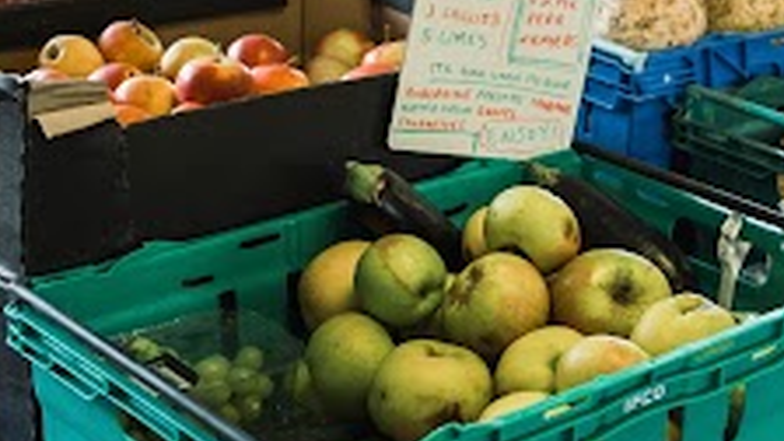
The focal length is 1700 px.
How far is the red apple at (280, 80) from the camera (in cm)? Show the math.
Edge pixels: (251, 83), (307, 75)
Real span ~ 4.9 cm
Apparent span = sqrt((307 - 251)**2 + (83 - 75)**2) = 57 px
Distance from the camera = focal length * real span / apparent span = 1700 * 4.9 / 57 = 146.1 cm
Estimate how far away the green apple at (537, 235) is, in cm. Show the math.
Edge pixels: (482, 233), (580, 233)
Real span ~ 7.6 cm
Apparent span = 580 - 482 = 98 px
Distance from the camera = focal length * real span / apparent span = 1700 * 7.6 / 98 = 131.8 cm
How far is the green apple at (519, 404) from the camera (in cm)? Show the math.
Edge pixels: (479, 417), (549, 393)
Real span ~ 5.0 cm
Apparent span = sqrt((549 - 479)**2 + (417 - 393)**2) = 74 px
Distance from the camera = focal length * real span / apparent span = 1700 * 5.0 / 74 = 114.9 cm
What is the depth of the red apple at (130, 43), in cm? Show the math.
Edge pixels: (99, 35), (162, 53)
Real span ~ 5.9 cm
Apparent span = sqrt((162 - 99)**2 + (53 - 35)**2) = 66 px
Distance from the camera = focal length * real span / apparent span = 1700 * 5.9 / 66 = 152.0 cm
